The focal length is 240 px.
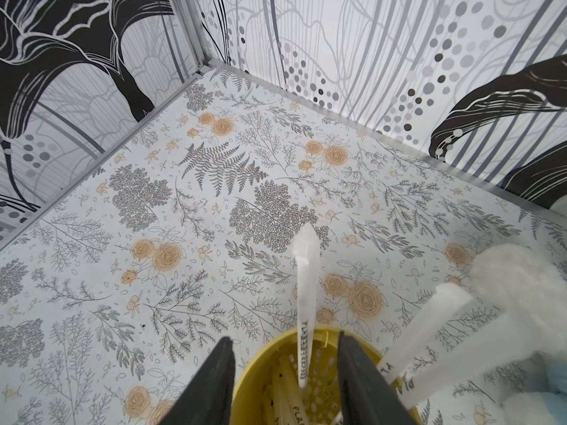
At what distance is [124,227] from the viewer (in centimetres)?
37.4

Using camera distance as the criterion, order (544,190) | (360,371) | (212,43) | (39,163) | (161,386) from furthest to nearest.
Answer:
(212,43)
(39,163)
(544,190)
(161,386)
(360,371)

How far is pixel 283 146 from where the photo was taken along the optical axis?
423mm

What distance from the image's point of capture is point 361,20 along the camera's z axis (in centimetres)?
33.9

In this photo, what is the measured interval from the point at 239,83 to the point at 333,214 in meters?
0.330

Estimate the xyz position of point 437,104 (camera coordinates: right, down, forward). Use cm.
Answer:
(23.0, -15.1, 35.7)

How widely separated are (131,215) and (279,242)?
0.237 metres

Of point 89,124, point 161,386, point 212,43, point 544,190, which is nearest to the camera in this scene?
point 161,386

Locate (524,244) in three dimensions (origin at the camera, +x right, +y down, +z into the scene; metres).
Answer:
(0.332, 0.040, 0.326)

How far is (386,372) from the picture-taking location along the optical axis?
0.135 m

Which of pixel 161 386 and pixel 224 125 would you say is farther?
pixel 224 125

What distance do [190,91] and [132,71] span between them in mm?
112

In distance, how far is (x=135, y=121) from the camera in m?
0.530

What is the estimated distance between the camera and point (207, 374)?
7.3 centimetres

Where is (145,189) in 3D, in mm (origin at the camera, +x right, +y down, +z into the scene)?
(-227, -35, 401)

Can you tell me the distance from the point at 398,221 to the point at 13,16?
1.933 ft

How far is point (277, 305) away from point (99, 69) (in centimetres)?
48.7

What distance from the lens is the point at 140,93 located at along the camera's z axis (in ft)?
1.677

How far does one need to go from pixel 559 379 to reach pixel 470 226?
172 mm

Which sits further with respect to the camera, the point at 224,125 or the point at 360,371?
the point at 224,125

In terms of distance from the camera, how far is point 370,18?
33.1 cm

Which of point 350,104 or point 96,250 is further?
point 350,104

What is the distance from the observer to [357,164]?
15.67 inches
